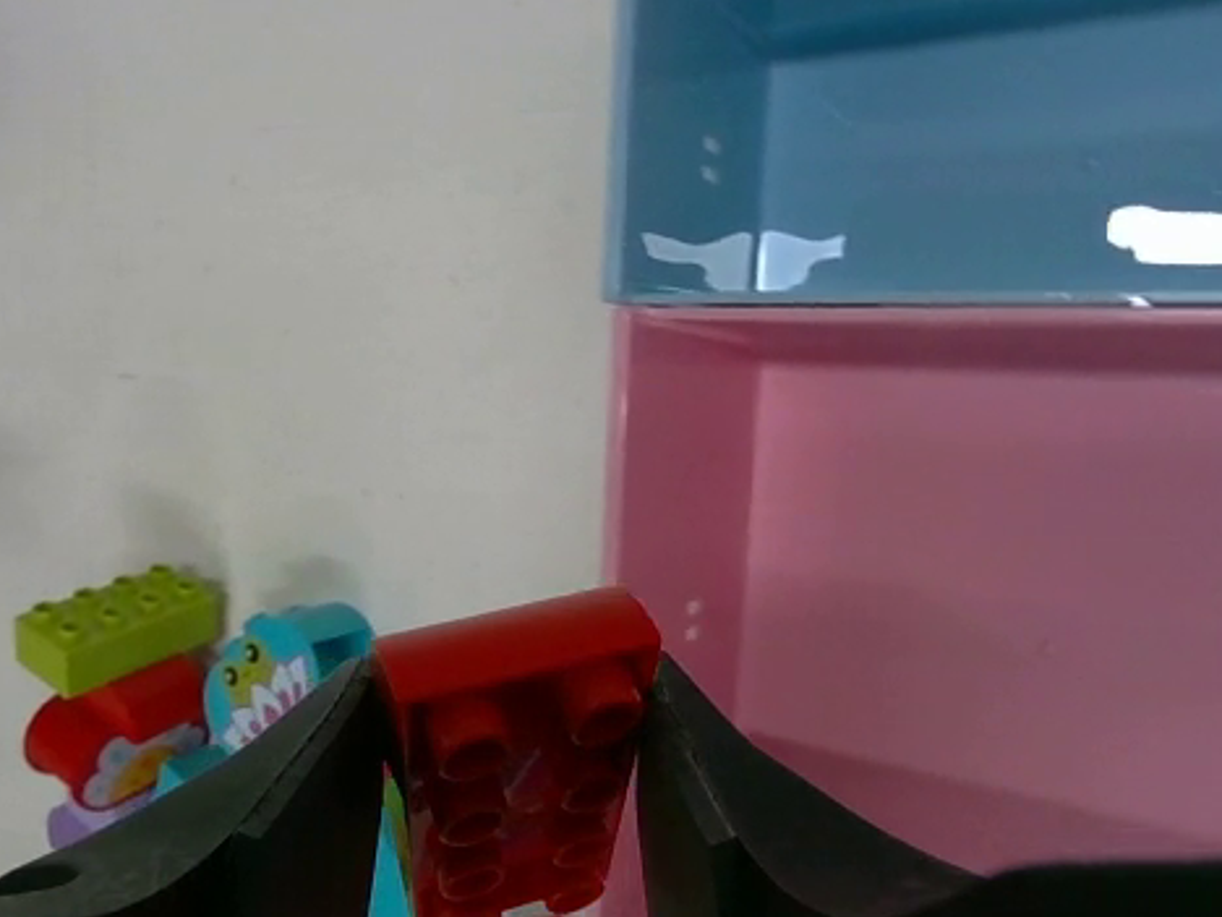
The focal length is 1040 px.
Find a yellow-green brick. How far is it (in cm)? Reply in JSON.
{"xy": [92, 638], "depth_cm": 35.8}
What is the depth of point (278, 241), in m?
0.371
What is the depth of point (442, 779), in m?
0.133
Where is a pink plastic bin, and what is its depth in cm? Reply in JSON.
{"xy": [1022, 573], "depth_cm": 24.6}
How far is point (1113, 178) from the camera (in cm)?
22.7
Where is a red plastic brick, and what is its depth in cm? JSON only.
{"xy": [518, 704], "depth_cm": 13.1}
